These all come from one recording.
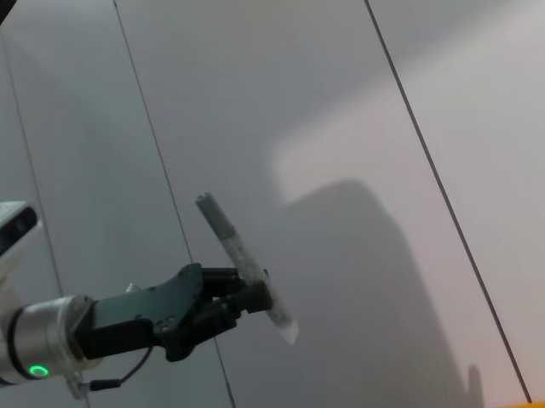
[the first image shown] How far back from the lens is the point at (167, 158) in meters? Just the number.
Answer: 0.840
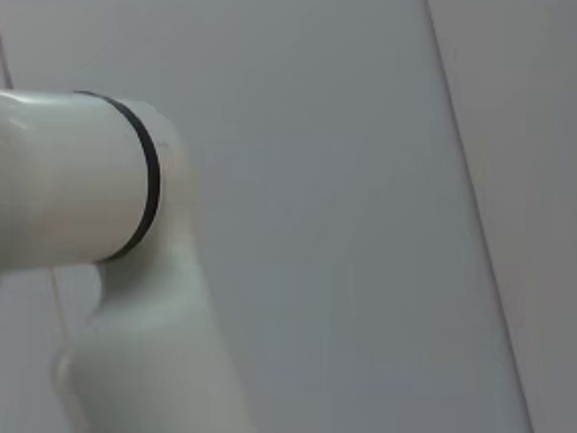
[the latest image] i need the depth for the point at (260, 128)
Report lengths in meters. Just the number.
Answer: 1.006
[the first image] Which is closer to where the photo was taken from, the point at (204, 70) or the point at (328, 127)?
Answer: point at (328, 127)
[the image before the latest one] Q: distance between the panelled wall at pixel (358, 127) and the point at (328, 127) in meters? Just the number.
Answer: 0.044
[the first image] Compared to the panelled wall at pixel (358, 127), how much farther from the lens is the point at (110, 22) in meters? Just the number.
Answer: 0.307
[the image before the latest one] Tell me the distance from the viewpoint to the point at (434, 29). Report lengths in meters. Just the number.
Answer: 0.560
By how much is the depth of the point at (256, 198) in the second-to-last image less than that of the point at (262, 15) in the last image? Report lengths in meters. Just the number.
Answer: 0.309
